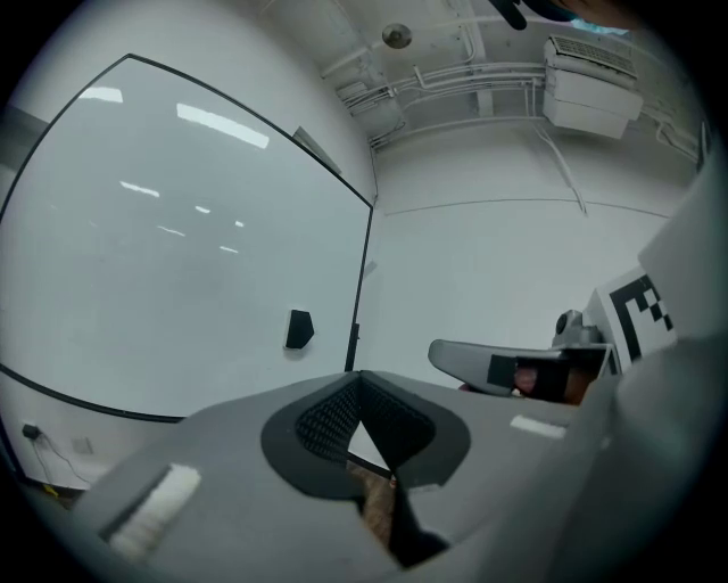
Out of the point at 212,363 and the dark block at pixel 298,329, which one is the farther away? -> the dark block at pixel 298,329
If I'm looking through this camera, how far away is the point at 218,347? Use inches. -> 12.8 in
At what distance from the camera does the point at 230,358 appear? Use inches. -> 13.5 in
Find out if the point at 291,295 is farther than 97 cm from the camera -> nope
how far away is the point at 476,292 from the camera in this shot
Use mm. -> 1013 mm
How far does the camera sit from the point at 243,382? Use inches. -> 14.2 in
